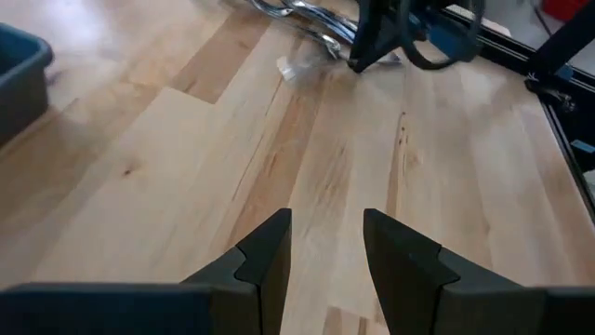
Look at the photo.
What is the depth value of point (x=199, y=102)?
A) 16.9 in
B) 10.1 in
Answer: B) 10.1 in
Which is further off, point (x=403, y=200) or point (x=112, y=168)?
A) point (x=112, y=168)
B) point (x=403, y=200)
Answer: B) point (x=403, y=200)
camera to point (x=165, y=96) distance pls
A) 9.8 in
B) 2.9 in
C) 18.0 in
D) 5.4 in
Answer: A) 9.8 in
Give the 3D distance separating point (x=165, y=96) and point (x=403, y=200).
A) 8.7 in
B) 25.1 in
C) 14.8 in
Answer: A) 8.7 in
